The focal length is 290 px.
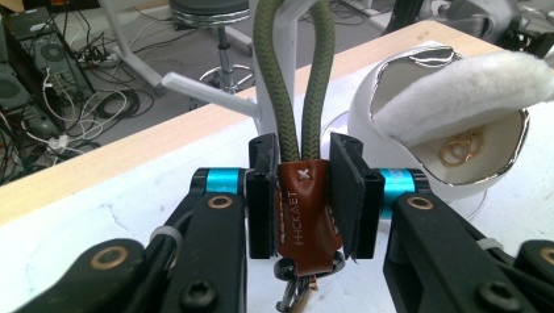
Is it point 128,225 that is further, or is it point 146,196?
point 146,196

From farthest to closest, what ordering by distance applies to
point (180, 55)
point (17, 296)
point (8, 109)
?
point (180, 55) → point (8, 109) → point (17, 296)

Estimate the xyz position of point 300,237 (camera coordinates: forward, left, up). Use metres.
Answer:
(0.097, -0.008, -0.027)

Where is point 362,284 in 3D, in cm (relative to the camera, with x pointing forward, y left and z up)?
(22.5, -6.8, -10.2)

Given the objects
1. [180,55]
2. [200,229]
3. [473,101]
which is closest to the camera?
[200,229]

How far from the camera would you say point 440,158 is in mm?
222

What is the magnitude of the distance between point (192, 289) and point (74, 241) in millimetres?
266

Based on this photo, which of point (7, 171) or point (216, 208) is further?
point (7, 171)

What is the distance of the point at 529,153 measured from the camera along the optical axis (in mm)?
315

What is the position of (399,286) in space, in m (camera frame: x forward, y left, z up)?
(0.074, -0.032, -0.034)

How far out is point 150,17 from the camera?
205.9cm

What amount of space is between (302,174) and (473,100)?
0.13m

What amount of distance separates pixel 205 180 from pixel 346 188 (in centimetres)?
4.4

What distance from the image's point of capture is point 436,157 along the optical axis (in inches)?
8.69

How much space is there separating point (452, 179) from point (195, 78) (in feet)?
5.01

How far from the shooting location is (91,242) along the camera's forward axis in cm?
25.0

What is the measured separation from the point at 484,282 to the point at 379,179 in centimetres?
3.4

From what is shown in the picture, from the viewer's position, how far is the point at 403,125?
0.19 metres

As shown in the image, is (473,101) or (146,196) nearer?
(473,101)

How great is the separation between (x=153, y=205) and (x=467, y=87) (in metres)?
0.27

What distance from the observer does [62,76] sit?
1291 mm

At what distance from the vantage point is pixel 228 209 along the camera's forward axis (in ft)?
0.24

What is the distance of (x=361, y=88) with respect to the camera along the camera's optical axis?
0.24 m
